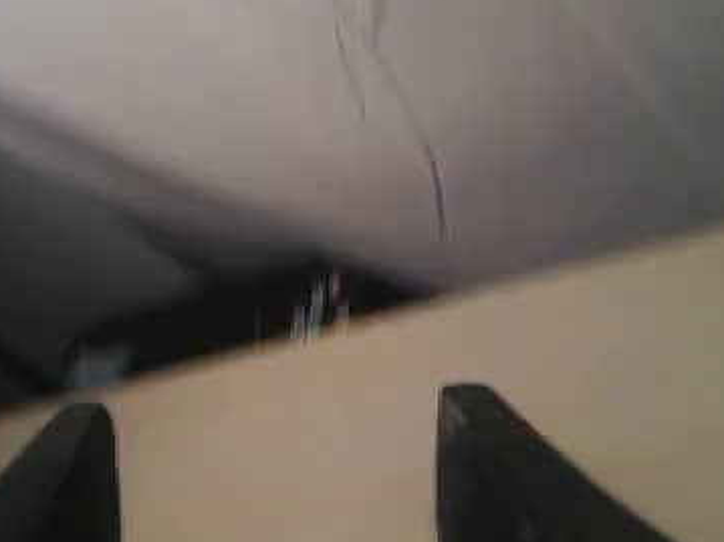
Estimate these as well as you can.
Operator: The surface at (x=337, y=73) and the surface at (x=83, y=188): which of them is farther from the lens?
Robot: The surface at (x=83, y=188) sits farther back.
Operator: What distance is the surface at (x=386, y=101) from the camera at?
Robot: It's roughly 0.874 m from the lens.
Operator: For this photo, is the surface at (x=81, y=480) or the surface at (x=249, y=119) closer to the camera?
Robot: The surface at (x=81, y=480) is nearer.
